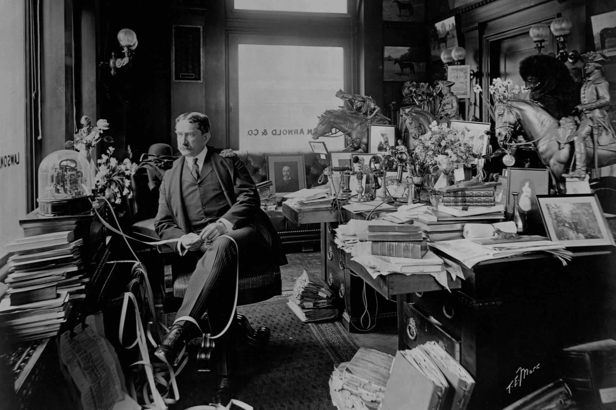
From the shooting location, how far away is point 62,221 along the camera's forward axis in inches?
73.2

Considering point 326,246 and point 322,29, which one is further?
point 322,29

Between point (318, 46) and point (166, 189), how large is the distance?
5.01 meters

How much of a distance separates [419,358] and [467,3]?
6679 millimetres

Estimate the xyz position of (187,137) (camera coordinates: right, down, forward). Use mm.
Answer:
(-726, -409, 2660)

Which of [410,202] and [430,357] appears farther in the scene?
[410,202]

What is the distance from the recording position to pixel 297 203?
2998 millimetres

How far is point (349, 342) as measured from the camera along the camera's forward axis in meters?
2.83

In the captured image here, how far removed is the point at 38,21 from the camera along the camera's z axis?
2898mm

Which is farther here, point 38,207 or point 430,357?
point 38,207

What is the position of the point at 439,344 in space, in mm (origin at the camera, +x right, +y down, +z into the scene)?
(564, 601, 1896)

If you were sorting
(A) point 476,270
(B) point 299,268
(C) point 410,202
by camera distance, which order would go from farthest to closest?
(B) point 299,268, (C) point 410,202, (A) point 476,270

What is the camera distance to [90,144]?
2945mm

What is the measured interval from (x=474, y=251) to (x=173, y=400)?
1.53m

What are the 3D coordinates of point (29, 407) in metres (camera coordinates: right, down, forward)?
(-0.95, 0.69, 1.50)

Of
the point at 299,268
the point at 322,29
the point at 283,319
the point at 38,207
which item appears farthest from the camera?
the point at 322,29

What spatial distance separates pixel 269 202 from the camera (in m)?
5.05

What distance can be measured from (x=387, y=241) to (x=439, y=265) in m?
0.22

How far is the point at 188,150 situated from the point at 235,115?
4.18 metres

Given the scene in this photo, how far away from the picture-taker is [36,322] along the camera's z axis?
1536mm

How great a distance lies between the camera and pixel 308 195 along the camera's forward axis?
3.09 m

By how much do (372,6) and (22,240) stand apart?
653 cm

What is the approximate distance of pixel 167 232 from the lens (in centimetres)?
258
